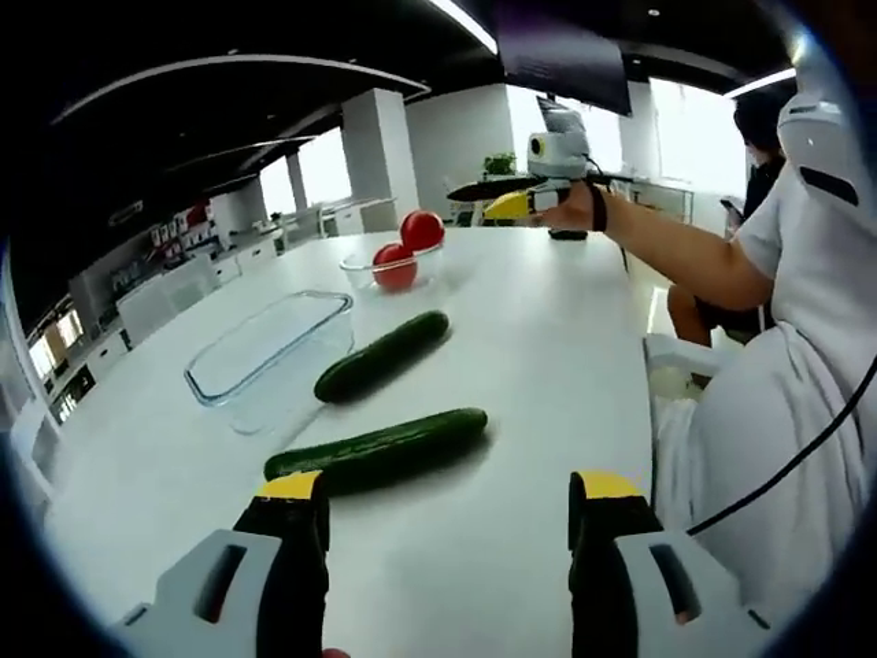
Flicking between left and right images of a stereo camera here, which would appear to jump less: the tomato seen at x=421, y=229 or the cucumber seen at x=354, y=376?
the tomato
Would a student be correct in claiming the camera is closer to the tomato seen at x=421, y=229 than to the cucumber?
no
